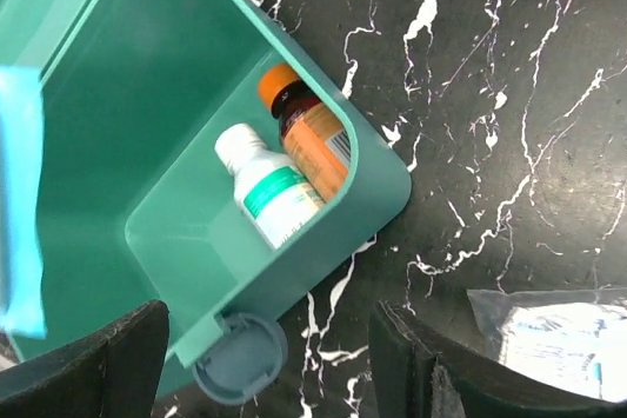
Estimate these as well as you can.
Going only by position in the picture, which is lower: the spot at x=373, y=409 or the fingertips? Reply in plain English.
In the picture, the spot at x=373, y=409 appears lower than the fingertips.
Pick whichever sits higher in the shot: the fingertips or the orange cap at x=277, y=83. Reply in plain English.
In the shot, the orange cap at x=277, y=83 appears higher than the fingertips.
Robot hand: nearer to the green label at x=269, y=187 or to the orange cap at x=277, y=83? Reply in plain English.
Nearer: the green label
